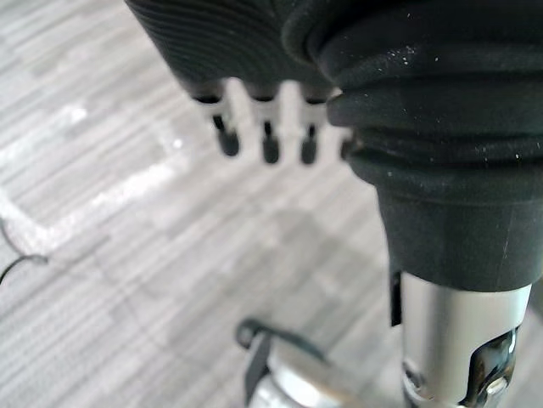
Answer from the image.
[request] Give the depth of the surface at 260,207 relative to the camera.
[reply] Approximately 22.8 in.
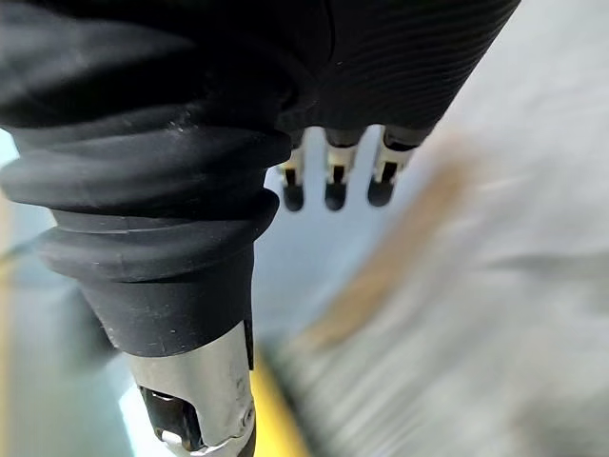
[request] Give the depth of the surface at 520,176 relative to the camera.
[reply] Approximately 20.2 in.
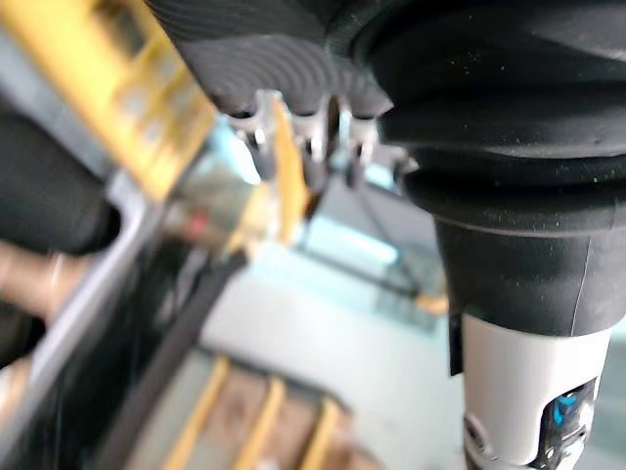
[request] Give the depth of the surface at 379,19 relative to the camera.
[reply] Approximately 2.5 in.
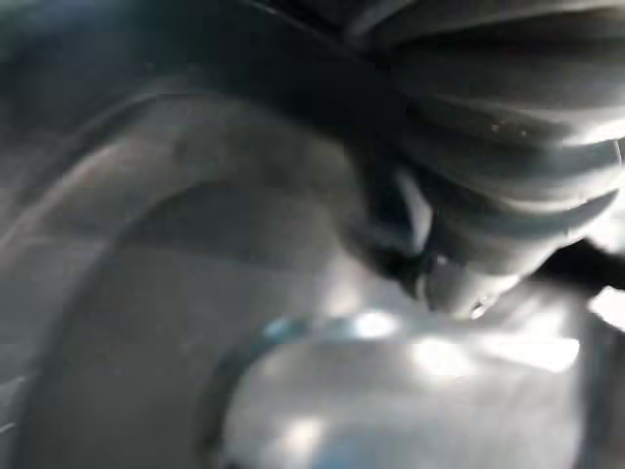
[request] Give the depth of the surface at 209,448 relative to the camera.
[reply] Approximately 3.4 in.
